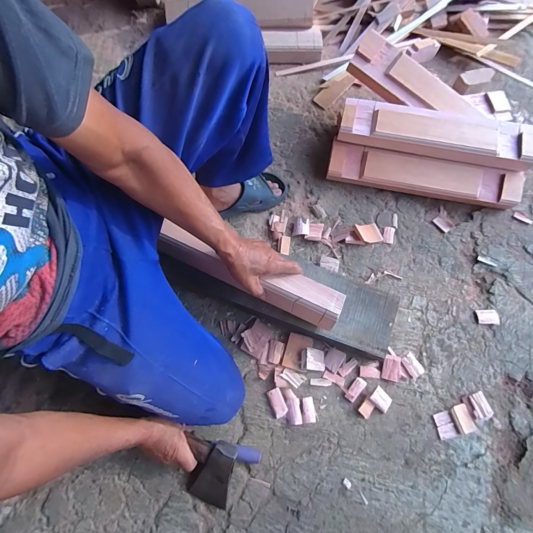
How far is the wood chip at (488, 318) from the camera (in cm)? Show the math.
Endpoints: (476, 317), (499, 317)
Real size ≈ 5.5 cm
Size in the image = 499 - 476 = 23 px
Focal length ≈ 310 px
Depth = focal length × real size / size in the image = 310 × 5.5 / 23 = 74.1 cm
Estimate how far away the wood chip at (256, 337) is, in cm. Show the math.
Endpoints: (267, 326), (246, 353)
Real size ≈ 7.8 cm
Size in the image = √((267 - 246)² + (353 - 326)²) = 34 px
Depth = focal length × real size / size in the image = 310 × 7.8 / 34 = 71.1 cm
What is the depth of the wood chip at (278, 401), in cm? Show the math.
Endpoints: (271, 389), (283, 417)
Real size ≈ 6.6 cm
Size in the image = √((283 - 271)² + (417 - 389)²) = 30 px
Depth = focal length × real size / size in the image = 310 × 6.6 / 30 = 68.2 cm
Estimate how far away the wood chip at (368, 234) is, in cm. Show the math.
Endpoints: (356, 233), (381, 233)
Real size ≈ 6.6 cm
Size in the image = 381 - 356 = 25 px
Depth = focal length × real size / size in the image = 310 × 6.6 / 25 = 81.8 cm
